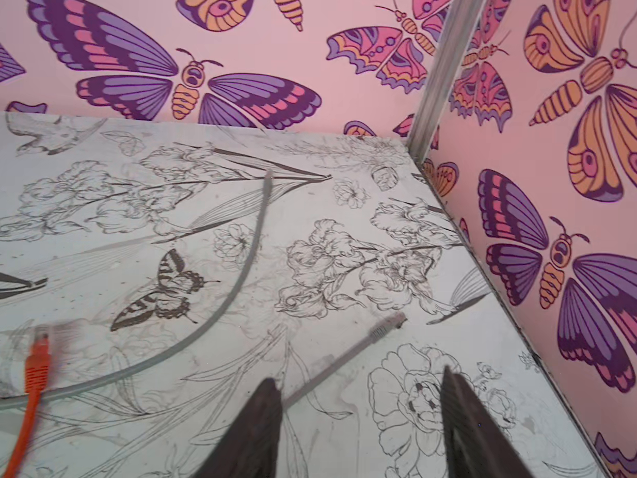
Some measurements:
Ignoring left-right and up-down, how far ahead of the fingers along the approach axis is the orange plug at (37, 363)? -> It's 0.113 meters.
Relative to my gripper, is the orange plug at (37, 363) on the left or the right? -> Confirmed: left.
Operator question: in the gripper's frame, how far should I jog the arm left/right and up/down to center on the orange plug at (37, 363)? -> Shift 0.228 meters to the left and 0.124 meters down.
